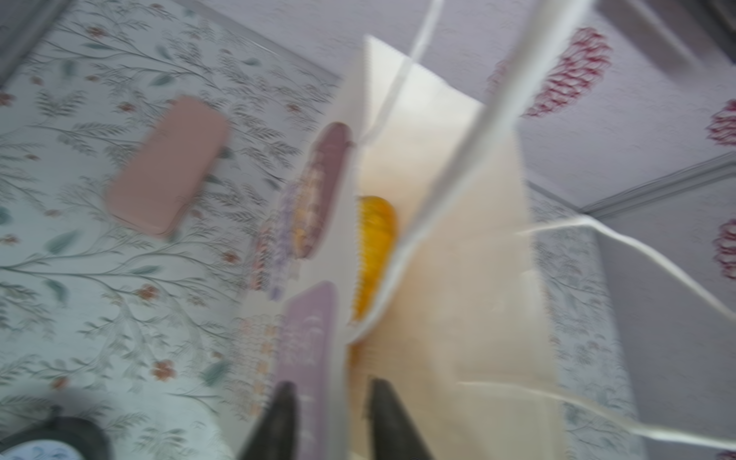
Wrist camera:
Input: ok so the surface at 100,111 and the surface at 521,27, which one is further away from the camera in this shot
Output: surface at 521,27
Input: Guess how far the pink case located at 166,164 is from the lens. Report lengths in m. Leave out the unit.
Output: 0.300
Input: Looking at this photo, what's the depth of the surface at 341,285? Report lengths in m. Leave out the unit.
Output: 0.106
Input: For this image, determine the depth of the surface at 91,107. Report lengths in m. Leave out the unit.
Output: 0.304
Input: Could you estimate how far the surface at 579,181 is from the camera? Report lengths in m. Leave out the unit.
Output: 0.785
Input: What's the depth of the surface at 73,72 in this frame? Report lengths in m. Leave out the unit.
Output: 0.305
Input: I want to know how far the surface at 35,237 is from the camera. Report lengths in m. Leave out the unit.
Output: 0.245
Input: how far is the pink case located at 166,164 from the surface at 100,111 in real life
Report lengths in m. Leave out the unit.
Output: 0.109
